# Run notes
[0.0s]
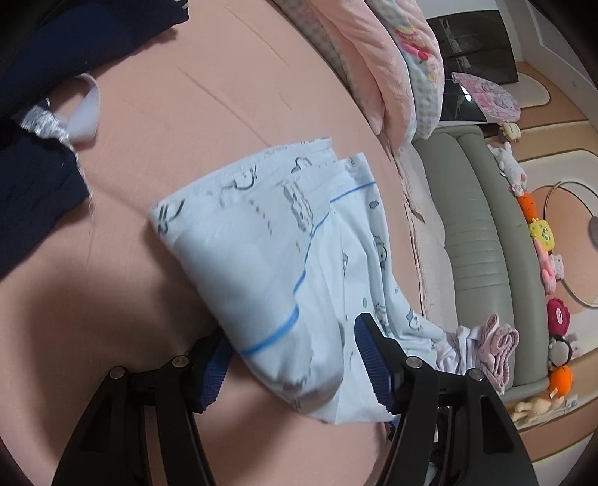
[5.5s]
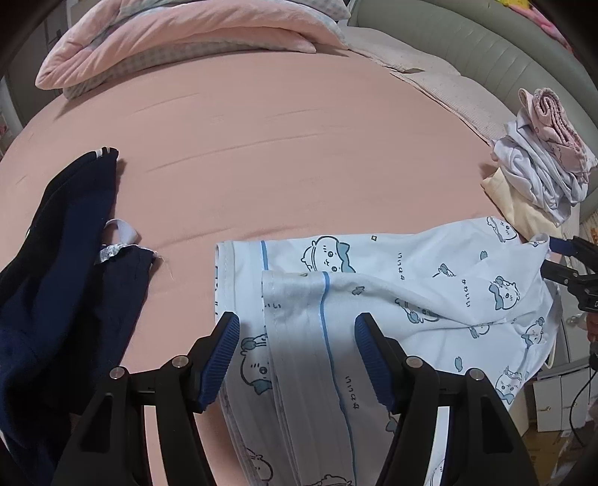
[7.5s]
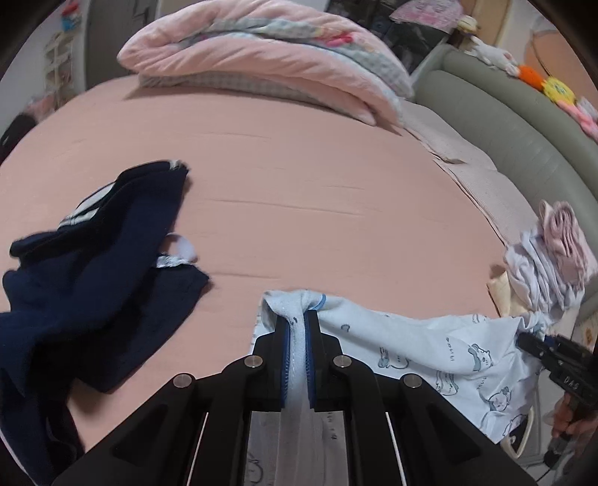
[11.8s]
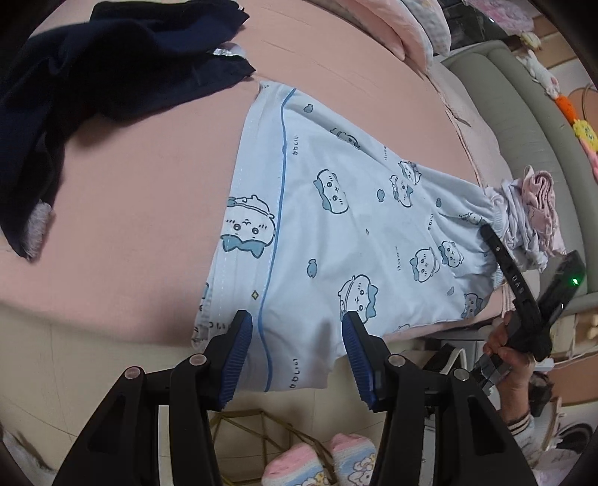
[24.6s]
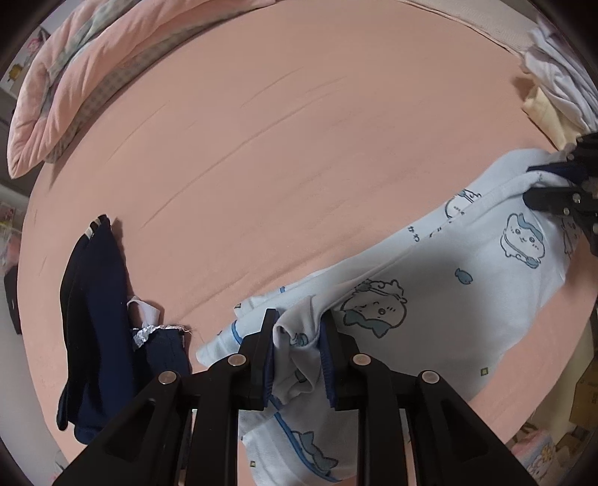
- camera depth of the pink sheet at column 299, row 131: 18.0 cm
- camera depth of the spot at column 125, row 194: 22.3 cm
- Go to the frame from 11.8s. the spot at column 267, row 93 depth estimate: 17.3 cm
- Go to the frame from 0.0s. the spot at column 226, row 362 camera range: 9.3 cm
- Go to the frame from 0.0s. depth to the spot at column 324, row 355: 10.4 cm
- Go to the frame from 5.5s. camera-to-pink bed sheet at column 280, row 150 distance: 23.5 cm
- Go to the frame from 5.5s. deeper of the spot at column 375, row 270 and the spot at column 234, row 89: The spot at column 234, row 89
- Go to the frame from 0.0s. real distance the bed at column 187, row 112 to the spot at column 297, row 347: 14.7 cm
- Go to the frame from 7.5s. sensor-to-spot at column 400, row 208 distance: 36.4 cm
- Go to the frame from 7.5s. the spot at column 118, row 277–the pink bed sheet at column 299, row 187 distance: 26.4 cm
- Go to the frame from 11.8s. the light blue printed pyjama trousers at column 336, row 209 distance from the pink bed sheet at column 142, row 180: 14.6 cm
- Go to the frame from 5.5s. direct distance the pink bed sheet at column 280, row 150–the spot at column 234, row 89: 20.5 cm
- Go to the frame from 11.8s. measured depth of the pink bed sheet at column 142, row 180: 12.6 cm
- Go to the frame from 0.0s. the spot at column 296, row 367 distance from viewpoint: 9.1 cm
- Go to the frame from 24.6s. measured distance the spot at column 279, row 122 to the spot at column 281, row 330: 18.1 cm
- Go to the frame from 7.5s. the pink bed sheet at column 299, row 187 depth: 32.8 cm
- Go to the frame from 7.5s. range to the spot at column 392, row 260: 28.2 cm
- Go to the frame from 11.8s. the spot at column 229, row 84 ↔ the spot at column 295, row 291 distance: 19.9 cm
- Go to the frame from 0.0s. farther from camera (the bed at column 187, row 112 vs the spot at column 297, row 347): The bed at column 187, row 112
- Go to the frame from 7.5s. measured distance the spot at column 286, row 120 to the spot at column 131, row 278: 49.4 cm
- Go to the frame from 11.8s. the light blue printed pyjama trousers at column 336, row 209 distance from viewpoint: 17.3 cm
